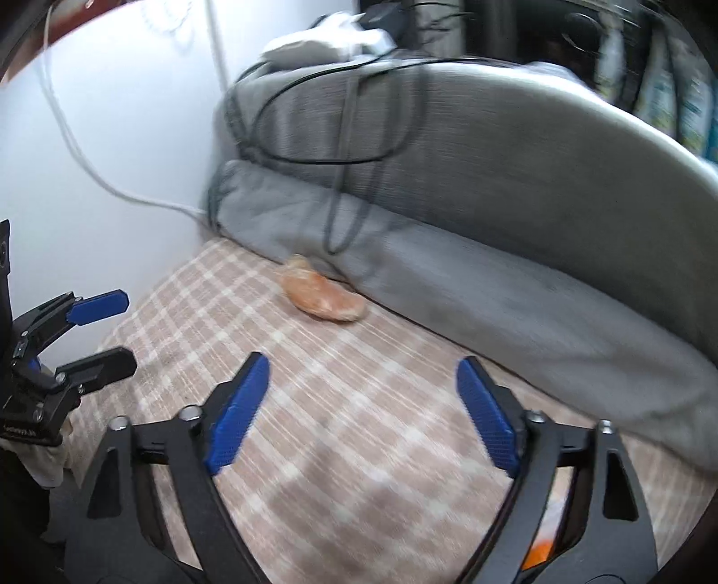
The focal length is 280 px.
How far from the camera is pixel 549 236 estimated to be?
16.6 cm

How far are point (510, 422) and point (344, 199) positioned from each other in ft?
0.800

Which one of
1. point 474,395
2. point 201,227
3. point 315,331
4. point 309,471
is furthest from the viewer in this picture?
point 201,227

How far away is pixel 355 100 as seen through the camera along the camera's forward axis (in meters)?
0.195

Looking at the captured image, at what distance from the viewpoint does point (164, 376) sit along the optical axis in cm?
21.7

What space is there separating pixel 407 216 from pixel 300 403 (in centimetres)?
18.9

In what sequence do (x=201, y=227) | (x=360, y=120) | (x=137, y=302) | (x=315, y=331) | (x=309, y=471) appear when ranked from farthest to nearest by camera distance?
(x=201, y=227) → (x=137, y=302) → (x=315, y=331) → (x=360, y=120) → (x=309, y=471)

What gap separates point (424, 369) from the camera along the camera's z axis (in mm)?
210

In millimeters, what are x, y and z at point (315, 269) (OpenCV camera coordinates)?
(-46, -14, 285)

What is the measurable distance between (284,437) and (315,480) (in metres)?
0.041

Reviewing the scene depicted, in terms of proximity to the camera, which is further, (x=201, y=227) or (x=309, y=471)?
(x=201, y=227)

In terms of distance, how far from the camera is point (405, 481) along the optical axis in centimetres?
15.2

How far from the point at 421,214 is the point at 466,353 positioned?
12.8cm

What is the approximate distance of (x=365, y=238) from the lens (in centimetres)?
24.0

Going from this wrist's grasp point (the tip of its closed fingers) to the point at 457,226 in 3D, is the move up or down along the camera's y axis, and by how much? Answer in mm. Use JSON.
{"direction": "up", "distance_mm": 85}

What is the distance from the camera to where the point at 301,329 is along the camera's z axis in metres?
0.248

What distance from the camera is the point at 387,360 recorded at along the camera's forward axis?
220mm

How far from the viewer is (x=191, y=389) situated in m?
0.209

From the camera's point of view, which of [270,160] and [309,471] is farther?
[270,160]

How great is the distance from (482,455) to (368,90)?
11.41 inches

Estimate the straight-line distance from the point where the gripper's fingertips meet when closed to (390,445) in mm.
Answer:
92

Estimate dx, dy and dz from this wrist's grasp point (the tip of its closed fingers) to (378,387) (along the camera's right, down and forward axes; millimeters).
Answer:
(13, 44, 75)

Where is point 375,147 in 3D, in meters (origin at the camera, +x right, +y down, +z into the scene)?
(0.013, -0.117, 0.218)

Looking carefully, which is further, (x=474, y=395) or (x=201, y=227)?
(x=201, y=227)

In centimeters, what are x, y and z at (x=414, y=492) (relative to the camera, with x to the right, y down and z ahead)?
(3.7, 14.2, 14.6)

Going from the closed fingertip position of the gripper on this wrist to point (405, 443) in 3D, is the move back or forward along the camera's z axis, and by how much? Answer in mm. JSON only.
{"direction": "forward", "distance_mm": 43}

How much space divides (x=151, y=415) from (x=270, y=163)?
0.326 m
